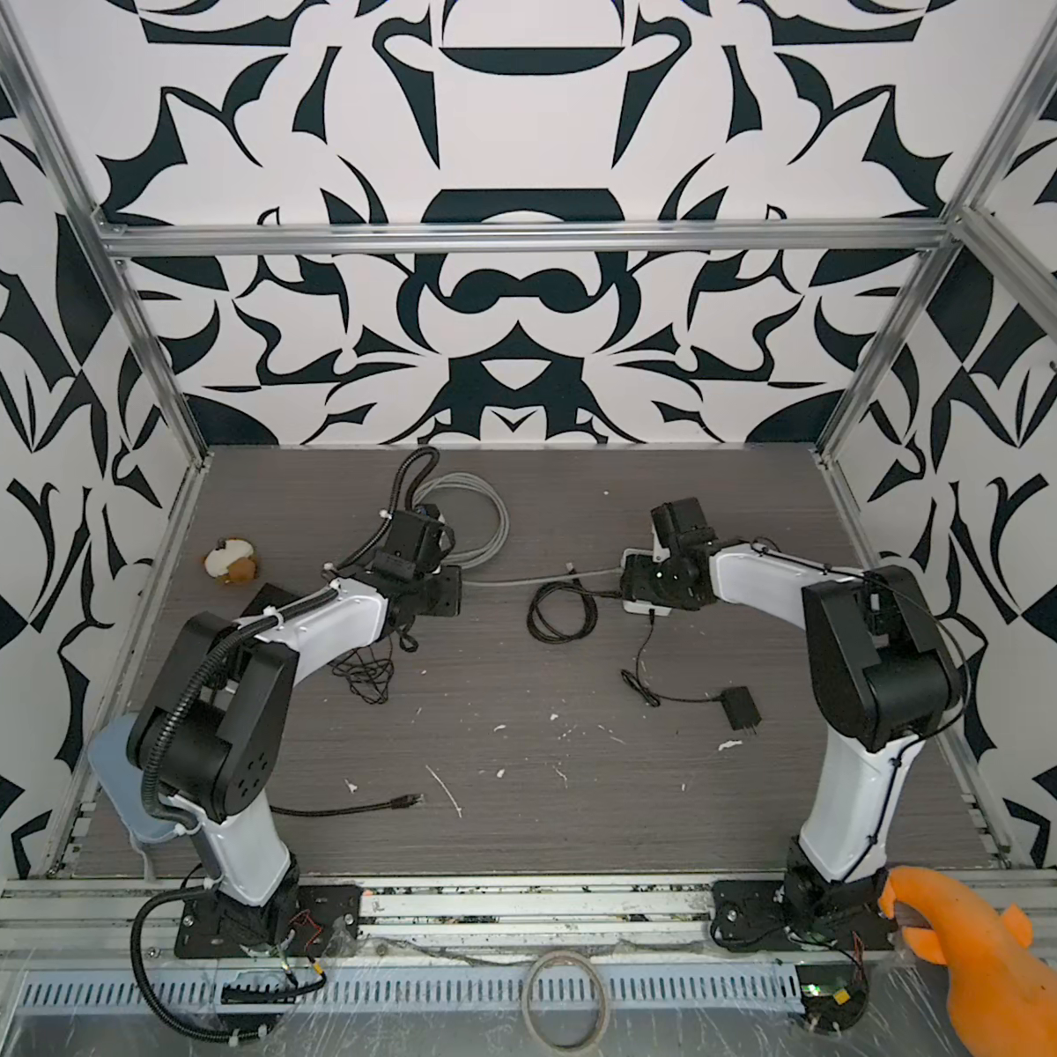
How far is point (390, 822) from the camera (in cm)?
83.2
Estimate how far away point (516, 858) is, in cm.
80.4
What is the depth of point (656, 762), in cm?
87.9
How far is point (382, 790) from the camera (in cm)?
85.3
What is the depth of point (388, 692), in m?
0.936
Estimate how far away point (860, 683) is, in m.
0.528
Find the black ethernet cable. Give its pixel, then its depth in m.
(408, 801), 0.834 m
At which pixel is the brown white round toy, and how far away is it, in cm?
(234, 562), 104.4 cm
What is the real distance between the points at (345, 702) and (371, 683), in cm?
4.4
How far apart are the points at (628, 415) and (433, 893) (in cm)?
84.6
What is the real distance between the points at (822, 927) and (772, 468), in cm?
78.5
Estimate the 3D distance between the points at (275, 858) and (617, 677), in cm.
50.4
